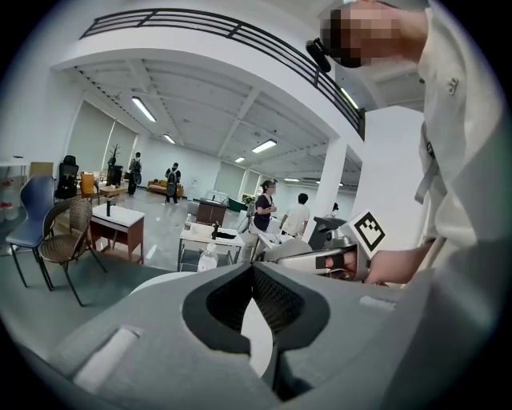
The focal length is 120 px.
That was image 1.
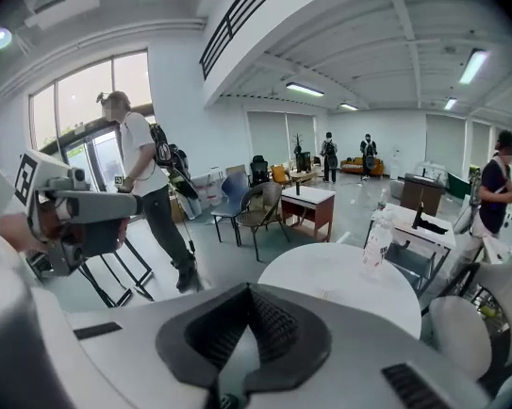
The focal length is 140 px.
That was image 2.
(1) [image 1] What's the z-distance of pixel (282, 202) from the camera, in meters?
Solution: 4.93
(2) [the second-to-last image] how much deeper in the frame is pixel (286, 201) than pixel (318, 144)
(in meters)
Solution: 2.40
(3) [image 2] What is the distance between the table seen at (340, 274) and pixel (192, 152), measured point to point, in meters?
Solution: 3.79
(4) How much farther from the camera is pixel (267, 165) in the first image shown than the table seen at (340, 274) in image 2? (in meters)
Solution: 4.17
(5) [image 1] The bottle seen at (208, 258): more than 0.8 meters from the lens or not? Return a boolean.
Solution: False
